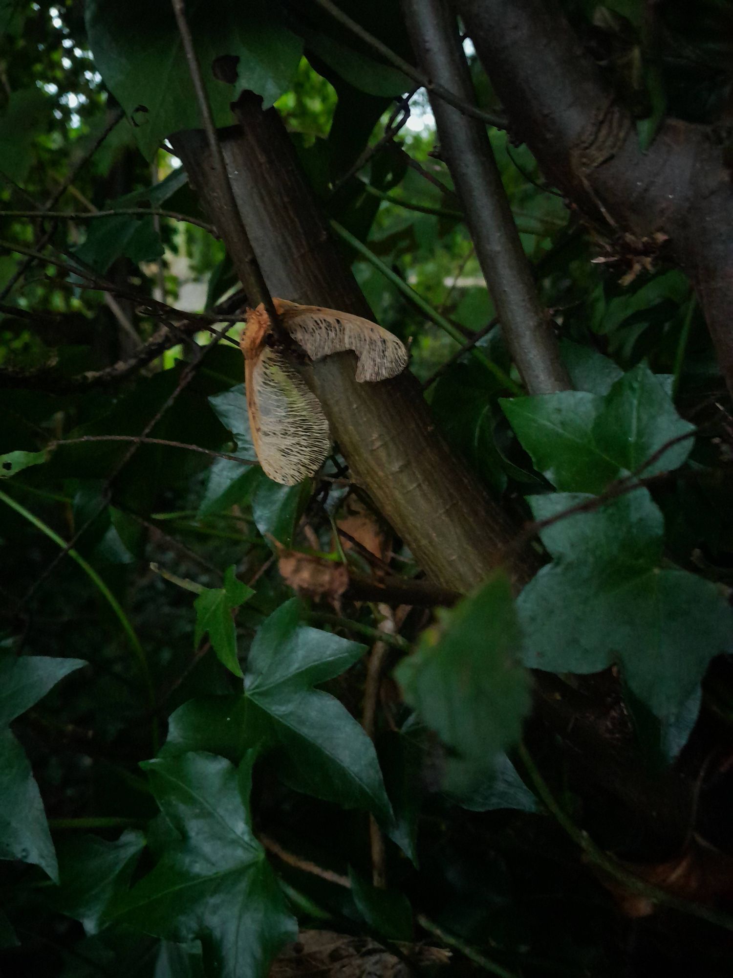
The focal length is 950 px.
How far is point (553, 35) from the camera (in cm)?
20.5
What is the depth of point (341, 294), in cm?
23.1
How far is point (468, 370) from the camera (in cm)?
26.7
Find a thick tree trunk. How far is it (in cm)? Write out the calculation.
Location: (406, 441)
Edges: (201, 136), (653, 834)
Apparent span = √((653 - 201)² + (834 - 136)²) = 832 px
Physical span ≈ 20.0 cm
Distance from the camera = focal length × physical span / apparent span = 950 × 20.0 / 832 = 22.8 cm
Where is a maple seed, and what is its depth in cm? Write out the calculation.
Location: (286, 390)
Edges: (261, 464), (341, 312)
Apparent span = √((341 - 261)² + (464 - 312)²) = 172 px
Physical span ≈ 4.0 cm
Distance from the camera = focal length × physical span / apparent span = 950 × 4.0 / 172 = 22.1 cm
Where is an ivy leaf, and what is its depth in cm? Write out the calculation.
Location: (312, 712)
Edges: (269, 616), (387, 821)
Apparent span = √((387 - 269)² + (821 - 616)²) = 237 px
Physical span ≈ 5.8 cm
Distance from the camera = focal length × physical span / apparent span = 950 × 5.8 / 237 = 23.2 cm
